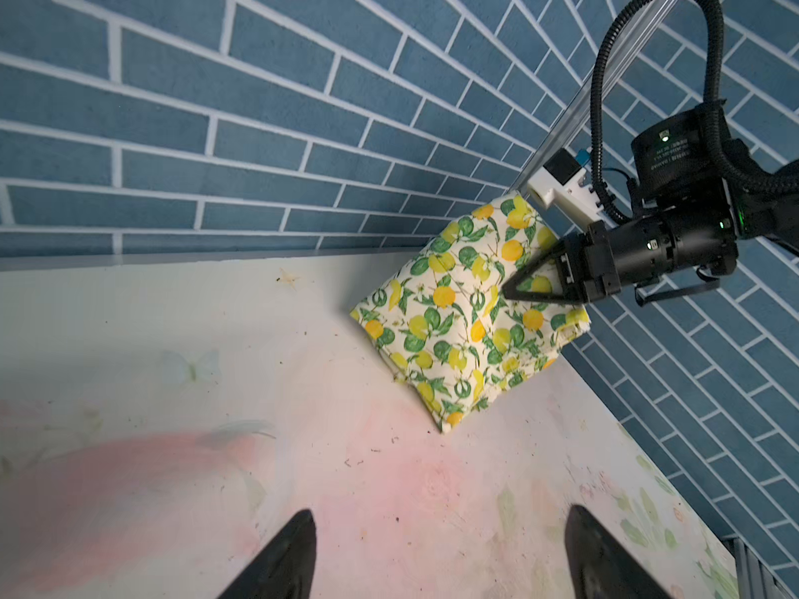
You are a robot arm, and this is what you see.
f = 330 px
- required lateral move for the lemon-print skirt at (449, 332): Right
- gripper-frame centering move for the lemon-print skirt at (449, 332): Right: 1.5 centimetres / down: 7.6 centimetres
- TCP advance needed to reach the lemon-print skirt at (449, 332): 25.1 centimetres
